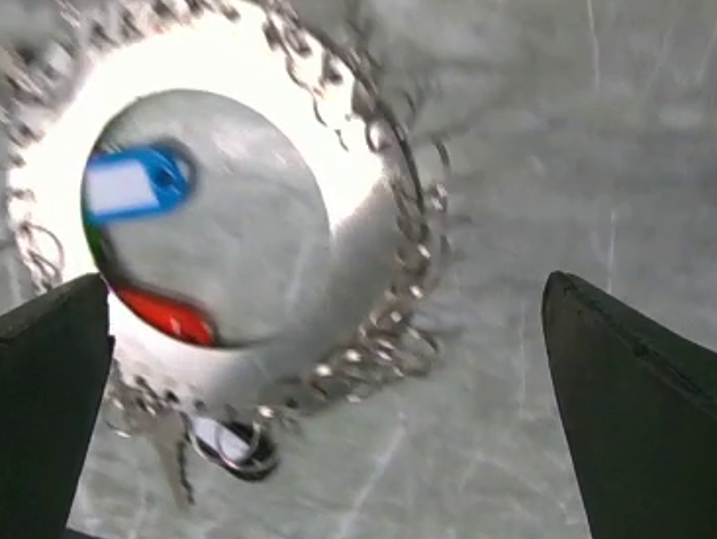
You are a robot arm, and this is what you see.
point (118, 171) z-depth (centimetres): 24.2
3D dist point (285, 451) to point (179, 124) (centimetres): 11.6
sensor-to-point (285, 451) distance (centimetres): 26.9
point (375, 381) range from camera (centimetres): 24.5
point (179, 124) distance to camera (centimetres): 23.2
sensor-to-point (283, 247) distance (centimetres): 23.7
estimated depth of point (365, 361) (centimetres): 24.3
